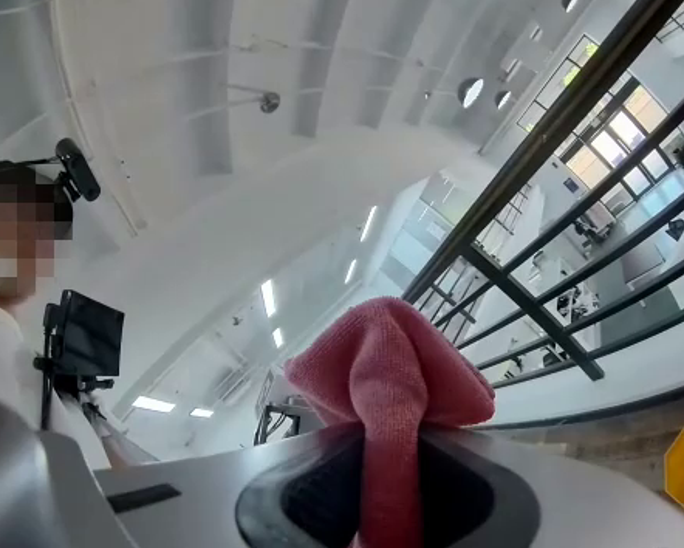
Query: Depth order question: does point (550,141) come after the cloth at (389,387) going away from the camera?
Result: yes
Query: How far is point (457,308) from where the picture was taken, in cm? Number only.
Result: 96.6
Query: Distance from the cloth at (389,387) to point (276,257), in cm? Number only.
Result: 244.4
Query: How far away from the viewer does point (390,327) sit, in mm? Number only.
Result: 95
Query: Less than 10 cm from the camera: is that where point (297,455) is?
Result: yes
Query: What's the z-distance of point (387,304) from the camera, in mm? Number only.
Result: 100
